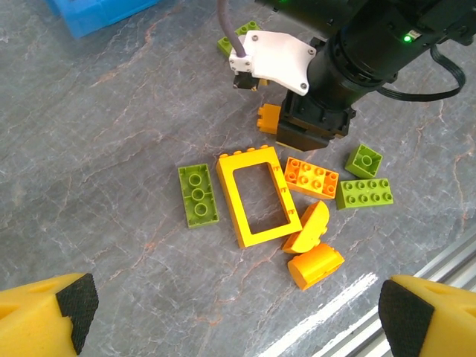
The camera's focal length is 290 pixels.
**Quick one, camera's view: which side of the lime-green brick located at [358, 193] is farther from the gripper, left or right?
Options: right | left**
right

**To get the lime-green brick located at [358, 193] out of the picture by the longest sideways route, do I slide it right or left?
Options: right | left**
left

